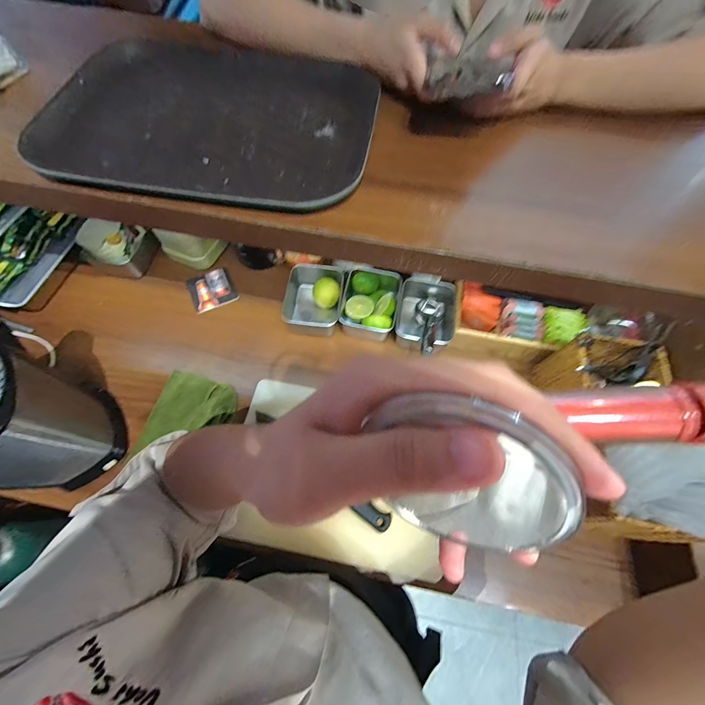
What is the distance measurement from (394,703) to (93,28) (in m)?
0.852

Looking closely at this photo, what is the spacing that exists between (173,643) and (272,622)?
6.9 cm

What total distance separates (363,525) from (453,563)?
1.323 ft

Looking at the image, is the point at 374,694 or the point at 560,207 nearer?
the point at 374,694

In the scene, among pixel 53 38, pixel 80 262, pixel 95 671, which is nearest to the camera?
pixel 95 671

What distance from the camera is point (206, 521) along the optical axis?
0.850 ft

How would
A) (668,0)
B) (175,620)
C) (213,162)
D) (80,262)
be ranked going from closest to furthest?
(175,620) < (213,162) < (668,0) < (80,262)

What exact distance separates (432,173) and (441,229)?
8.4 cm

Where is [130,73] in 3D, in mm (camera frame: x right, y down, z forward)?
(-271, -340, 388)

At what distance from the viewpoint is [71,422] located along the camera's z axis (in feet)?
1.736

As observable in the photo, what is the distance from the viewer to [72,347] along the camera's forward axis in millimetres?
604

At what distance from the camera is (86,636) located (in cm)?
17.4

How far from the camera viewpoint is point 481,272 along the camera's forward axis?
30.5 cm

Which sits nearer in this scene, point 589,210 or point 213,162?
point 213,162

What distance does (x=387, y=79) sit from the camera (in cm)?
37.4

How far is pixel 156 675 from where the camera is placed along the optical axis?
0.593 feet

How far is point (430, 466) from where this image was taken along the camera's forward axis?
0.280 ft

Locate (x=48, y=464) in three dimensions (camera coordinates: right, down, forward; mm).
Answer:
(-409, 150, 429)

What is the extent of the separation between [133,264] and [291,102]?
494 mm

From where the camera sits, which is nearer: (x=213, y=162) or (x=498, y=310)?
(x=213, y=162)

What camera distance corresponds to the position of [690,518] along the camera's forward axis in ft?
1.072

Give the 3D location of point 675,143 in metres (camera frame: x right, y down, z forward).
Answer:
(0.394, -0.254, 0.388)

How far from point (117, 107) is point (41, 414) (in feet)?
1.461
